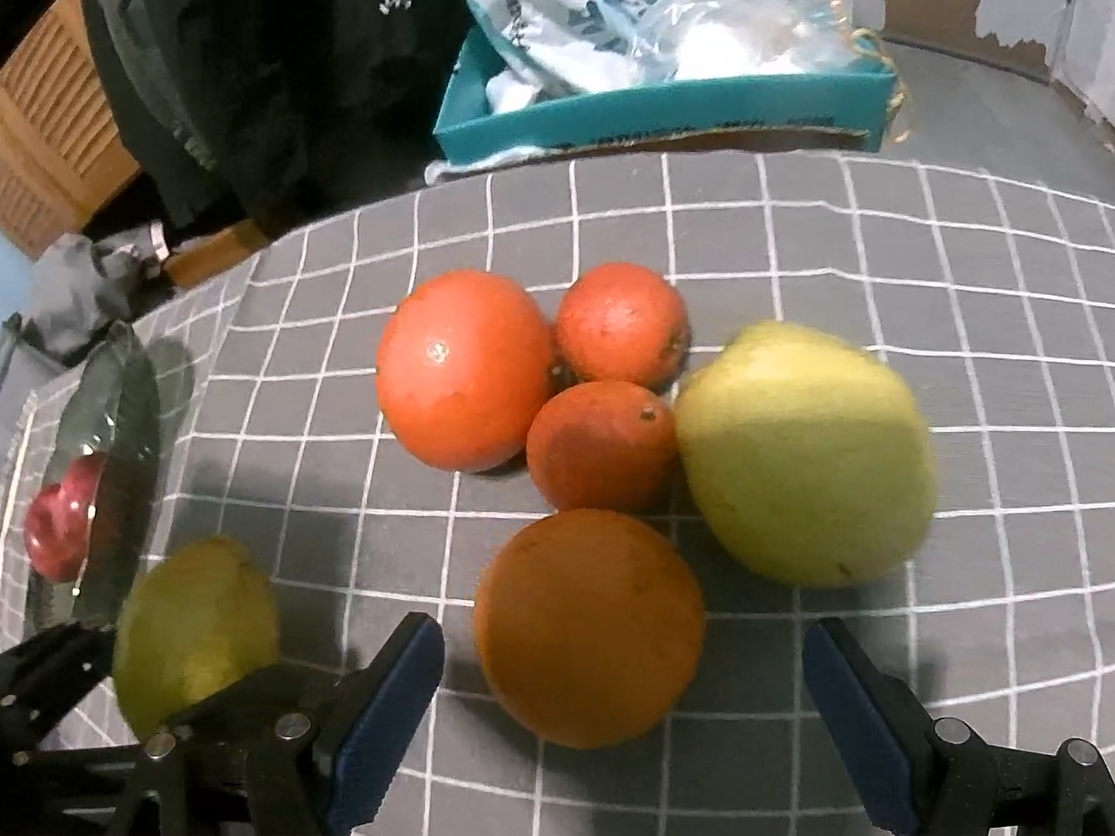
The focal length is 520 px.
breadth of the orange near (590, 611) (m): 0.055
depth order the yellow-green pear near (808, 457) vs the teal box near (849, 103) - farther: teal box
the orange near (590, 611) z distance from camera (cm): 11.0
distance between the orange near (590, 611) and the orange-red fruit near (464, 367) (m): 0.077
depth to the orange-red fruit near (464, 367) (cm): 13.8
